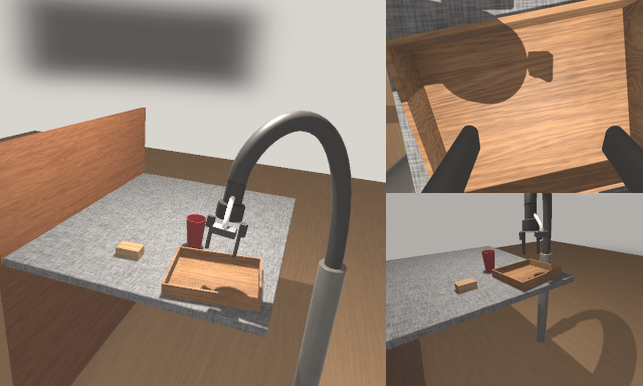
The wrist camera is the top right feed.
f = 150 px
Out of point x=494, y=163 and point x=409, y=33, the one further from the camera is point x=494, y=163.
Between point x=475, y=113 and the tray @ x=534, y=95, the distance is 8.2 centimetres.
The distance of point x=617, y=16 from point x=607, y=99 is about 10.8 centimetres.
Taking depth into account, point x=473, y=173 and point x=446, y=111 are 9.9 centimetres apart.
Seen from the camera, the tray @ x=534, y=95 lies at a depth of 19.6 centimetres.
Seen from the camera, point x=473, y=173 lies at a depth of 22.1 centimetres.
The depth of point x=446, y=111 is 19.9 centimetres.
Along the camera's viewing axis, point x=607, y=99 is 19.9 centimetres out.
